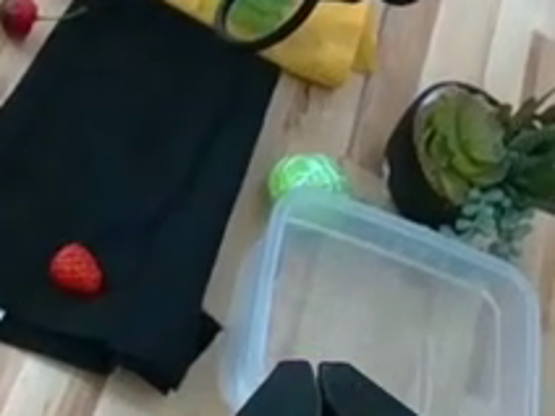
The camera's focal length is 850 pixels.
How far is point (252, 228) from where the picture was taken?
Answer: 528 millimetres.
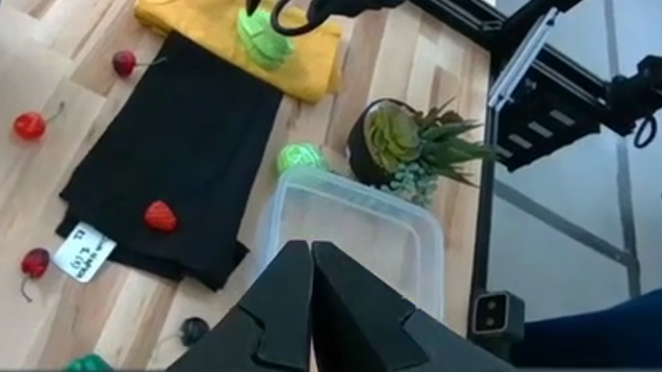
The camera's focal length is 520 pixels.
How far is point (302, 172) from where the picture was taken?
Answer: 455 millimetres.
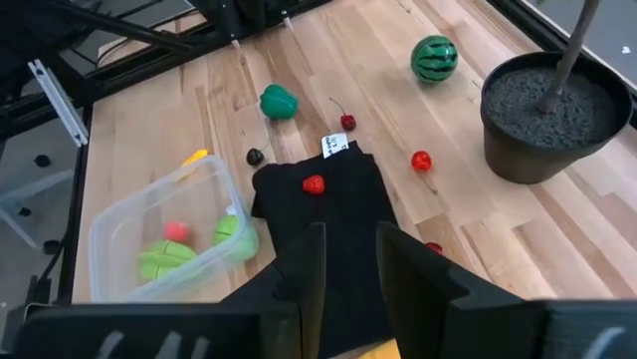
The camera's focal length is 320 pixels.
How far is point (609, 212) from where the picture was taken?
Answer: 330 millimetres.
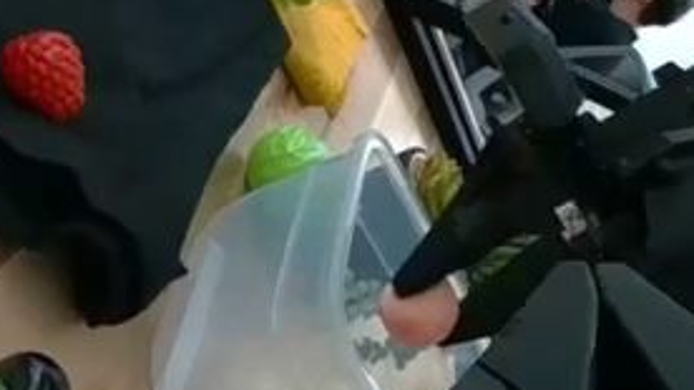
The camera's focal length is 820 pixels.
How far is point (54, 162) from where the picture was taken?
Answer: 270 millimetres.
